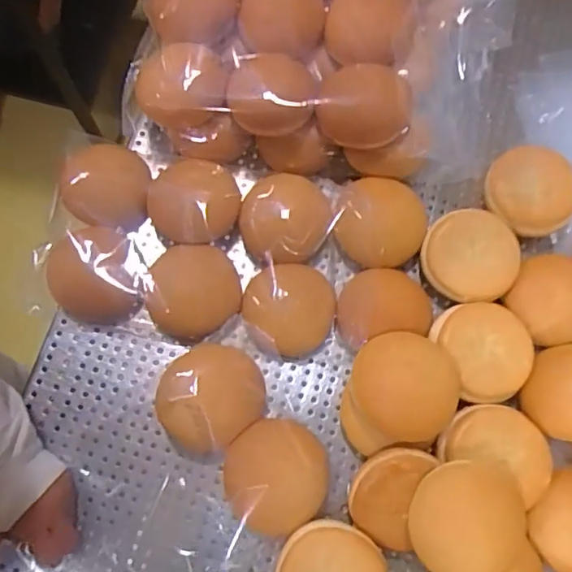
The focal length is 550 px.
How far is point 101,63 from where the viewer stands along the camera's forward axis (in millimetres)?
1681

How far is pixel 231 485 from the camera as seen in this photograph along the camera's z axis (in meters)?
0.515

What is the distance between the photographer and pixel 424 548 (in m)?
0.482

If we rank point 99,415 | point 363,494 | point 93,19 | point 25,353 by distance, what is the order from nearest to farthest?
point 363,494
point 99,415
point 25,353
point 93,19

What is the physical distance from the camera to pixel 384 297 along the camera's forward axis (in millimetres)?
595

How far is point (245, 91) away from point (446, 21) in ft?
0.801

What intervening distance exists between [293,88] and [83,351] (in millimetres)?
359

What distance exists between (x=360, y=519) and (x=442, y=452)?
10.2 centimetres

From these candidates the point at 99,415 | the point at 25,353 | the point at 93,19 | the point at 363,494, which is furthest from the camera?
the point at 93,19

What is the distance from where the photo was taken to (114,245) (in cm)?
58.7

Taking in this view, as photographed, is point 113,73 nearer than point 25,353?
No

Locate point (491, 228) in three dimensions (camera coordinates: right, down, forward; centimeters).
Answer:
(21.3, -5.9, 57.2)

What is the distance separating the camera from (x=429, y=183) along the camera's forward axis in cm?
62.4

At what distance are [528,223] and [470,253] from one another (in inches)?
3.48

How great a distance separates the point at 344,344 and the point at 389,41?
33.9cm

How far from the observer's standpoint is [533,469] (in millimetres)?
517

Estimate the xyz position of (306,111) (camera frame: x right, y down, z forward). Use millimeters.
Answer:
(22, -182, 577)

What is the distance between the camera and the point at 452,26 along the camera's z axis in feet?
2.052

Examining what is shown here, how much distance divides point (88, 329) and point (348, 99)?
0.368 m

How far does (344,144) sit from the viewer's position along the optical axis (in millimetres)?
591

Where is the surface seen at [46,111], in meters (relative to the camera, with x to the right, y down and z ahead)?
(-0.610, -0.444, 1.411)

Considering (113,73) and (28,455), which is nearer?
(28,455)

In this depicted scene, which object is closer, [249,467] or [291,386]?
[249,467]
